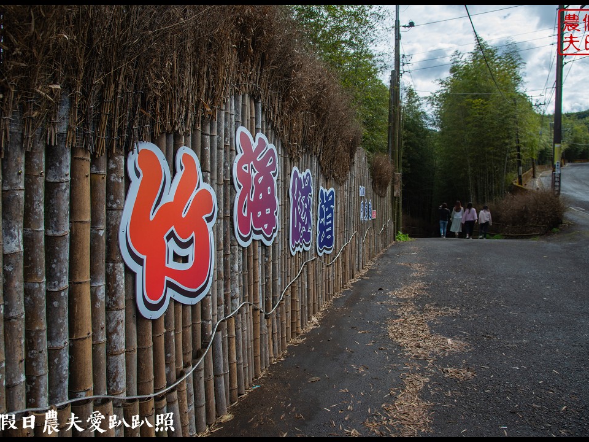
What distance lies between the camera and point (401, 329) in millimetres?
4363

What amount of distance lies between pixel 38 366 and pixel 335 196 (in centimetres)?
477

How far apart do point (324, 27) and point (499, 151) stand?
1206 centimetres

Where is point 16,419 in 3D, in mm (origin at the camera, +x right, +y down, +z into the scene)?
(-1104, 789, 1602)

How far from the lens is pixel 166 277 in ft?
7.57

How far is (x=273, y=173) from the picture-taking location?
378cm

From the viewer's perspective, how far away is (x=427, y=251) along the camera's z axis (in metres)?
9.19

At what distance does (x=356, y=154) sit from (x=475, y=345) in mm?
4337

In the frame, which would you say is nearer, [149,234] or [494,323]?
[149,234]

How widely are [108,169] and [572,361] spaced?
3918 mm

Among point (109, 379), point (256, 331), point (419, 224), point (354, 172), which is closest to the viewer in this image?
point (109, 379)

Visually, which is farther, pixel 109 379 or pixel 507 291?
pixel 507 291

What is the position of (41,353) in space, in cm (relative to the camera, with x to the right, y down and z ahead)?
(-105, 55, 168)

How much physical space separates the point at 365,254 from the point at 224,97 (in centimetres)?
578

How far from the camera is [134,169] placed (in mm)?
2070

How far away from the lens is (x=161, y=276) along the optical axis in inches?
89.7

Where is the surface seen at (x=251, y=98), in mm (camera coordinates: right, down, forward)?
(-364, -1030, 3365)

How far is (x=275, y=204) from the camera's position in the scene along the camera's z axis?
12.6 feet

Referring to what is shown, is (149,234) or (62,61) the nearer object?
(62,61)

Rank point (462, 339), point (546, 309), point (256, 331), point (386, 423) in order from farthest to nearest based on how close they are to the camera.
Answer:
point (546, 309) > point (462, 339) > point (256, 331) > point (386, 423)

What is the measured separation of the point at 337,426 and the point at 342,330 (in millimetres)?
1798

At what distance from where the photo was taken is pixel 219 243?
290 centimetres

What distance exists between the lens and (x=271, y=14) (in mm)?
3259
